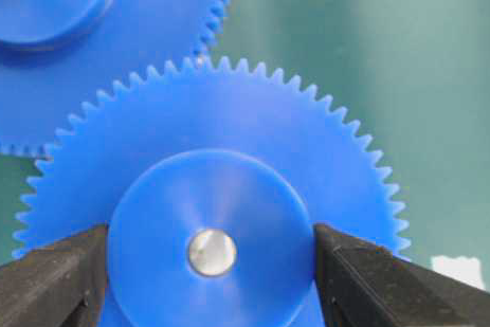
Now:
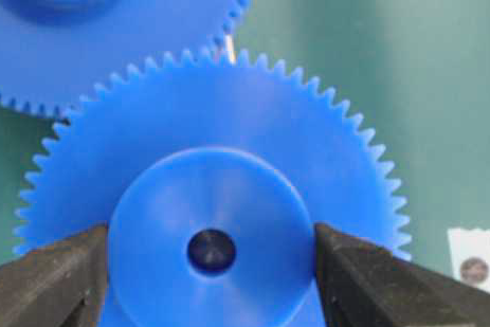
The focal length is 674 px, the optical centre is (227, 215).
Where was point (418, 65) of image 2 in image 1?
hidden
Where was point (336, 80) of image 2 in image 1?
hidden
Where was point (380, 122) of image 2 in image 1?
hidden
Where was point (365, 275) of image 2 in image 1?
on the gripper
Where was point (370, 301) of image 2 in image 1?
on the gripper
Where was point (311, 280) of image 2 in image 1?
moved
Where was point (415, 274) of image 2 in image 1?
on the gripper
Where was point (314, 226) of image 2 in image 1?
moved
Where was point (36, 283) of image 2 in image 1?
on the gripper
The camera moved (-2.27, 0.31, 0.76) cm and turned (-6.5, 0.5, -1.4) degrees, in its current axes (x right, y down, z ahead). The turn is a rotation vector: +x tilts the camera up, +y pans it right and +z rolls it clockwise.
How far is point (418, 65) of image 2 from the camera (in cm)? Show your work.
Same point in image 1: hidden, so can't triangulate
Depth by eye: about 23.2 cm
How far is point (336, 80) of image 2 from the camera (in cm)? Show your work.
Same point in image 1: hidden, so can't triangulate
Depth by eye: about 23.6 cm
